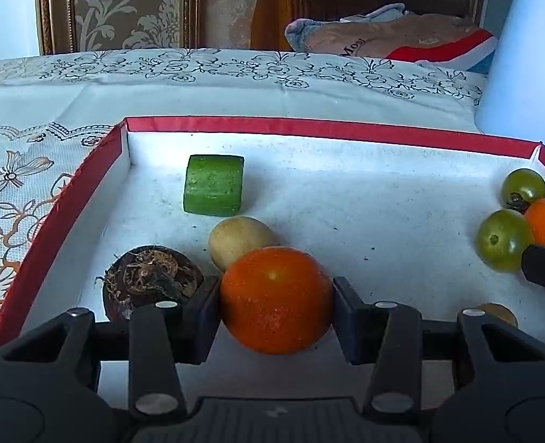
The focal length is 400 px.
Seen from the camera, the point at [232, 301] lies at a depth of 13.5 centimetres.
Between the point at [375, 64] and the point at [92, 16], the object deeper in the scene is the point at [92, 16].
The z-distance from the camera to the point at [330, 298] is 13.6 centimetres.
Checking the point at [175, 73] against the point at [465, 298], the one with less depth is the point at [465, 298].
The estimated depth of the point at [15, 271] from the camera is 17.4 centimetres.
